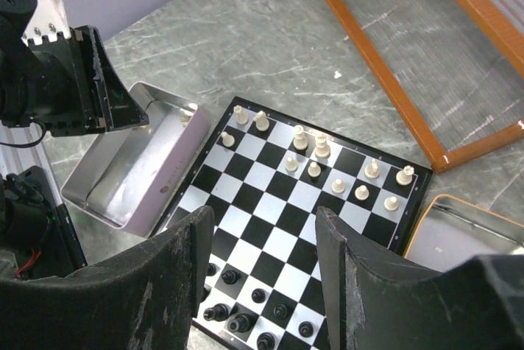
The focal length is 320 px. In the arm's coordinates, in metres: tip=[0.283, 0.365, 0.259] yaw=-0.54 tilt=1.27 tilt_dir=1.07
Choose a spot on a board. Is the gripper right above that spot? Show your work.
Board: pixel (263, 198)
Spot straight below the gripper: (302, 269)
Gap right in the image ≈ -0.046 m
Gap up in the image ≈ 0.086 m
Image right, in the arm's axes = (cos(yaw), sin(yaw)) = (cos(-0.54), sin(-0.54)) = (0.858, -0.514)
Image up, in the arm's axes = (-sin(yaw), cos(yaw)) = (0.514, 0.858)
Move = gap right × image right + gap up × image up = -0.046 × (0.858, -0.514) + 0.086 × (0.514, 0.858) = (0.005, 0.097) m
Target = tip + move = (0.283, 0.365) + (0.005, 0.097) = (0.288, 0.462) m
Length of the move = √(0.005² + 0.097²) = 0.097 m
Lined up (within 0.02 m)? 0.097 ≥ 0.02, so no
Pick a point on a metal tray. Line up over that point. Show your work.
Metal tray: pixel (129, 171)
Spot straight below the gripper: (302, 269)
Gap right in the image ≈ -0.245 m
Gap up in the image ≈ 0.142 m
Image right, in the arm's axes = (cos(yaw), sin(yaw)) = (cos(-0.54), sin(-0.54)) = (0.858, -0.514)
Image up, in the arm's axes = (-sin(yaw), cos(yaw)) = (0.514, 0.858)
Move = gap right × image right + gap up × image up = -0.245 × (0.858, -0.514) + 0.142 × (0.514, 0.858) = (-0.137, 0.248) m
Target = tip + move = (0.283, 0.365) + (-0.137, 0.248) = (0.146, 0.613) m
Length of the move = √((-0.137)² + 0.248²) = 0.283 m
Already lined up (within 0.02 m)? 0.283 ≥ 0.02, so no
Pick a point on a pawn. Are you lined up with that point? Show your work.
Pawn: pixel (260, 119)
Spot straight below the gripper: (302, 269)
Gap right in the image ≈ -0.046 m
Gap up in the image ≈ 0.187 m
Image right, in the arm's axes = (cos(yaw), sin(yaw)) = (cos(-0.54), sin(-0.54)) = (0.858, -0.514)
Image up, in the arm's axes = (-sin(yaw), cos(yaw)) = (0.514, 0.858)
Move = gap right × image right + gap up × image up = -0.046 × (0.858, -0.514) + 0.187 × (0.514, 0.858) = (0.057, 0.184) m
Target = tip + move = (0.283, 0.365) + (0.057, 0.184) = (0.340, 0.549) m
Length of the move = √(0.057² + 0.184²) = 0.193 m
Lined up (within 0.02 m)? 0.193 ≥ 0.02, so no
